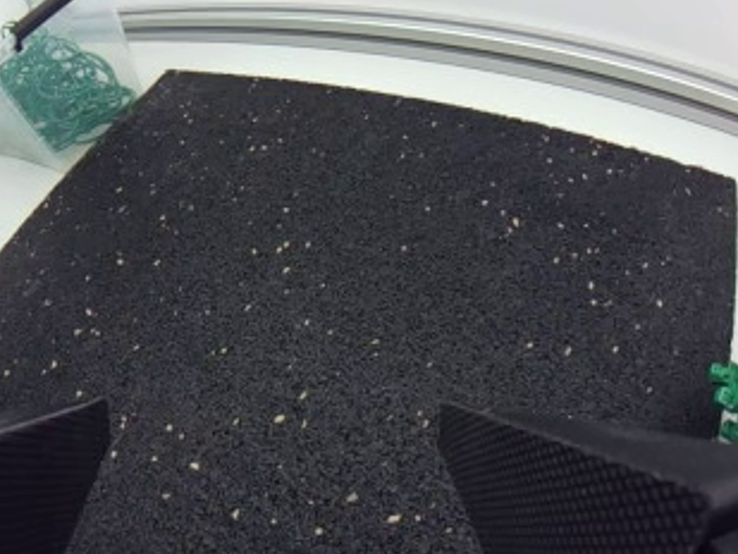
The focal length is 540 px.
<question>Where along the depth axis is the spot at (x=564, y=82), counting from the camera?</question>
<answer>48 centimetres, roughly.</answer>
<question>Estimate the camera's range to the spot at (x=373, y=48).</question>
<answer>Estimated at 55 centimetres.</answer>
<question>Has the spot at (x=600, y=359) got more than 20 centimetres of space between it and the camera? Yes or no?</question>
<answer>yes</answer>
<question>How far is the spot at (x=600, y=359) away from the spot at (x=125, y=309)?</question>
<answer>Approximately 33 centimetres.</answer>
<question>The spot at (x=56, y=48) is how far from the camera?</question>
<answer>I'd say 44 centimetres.</answer>
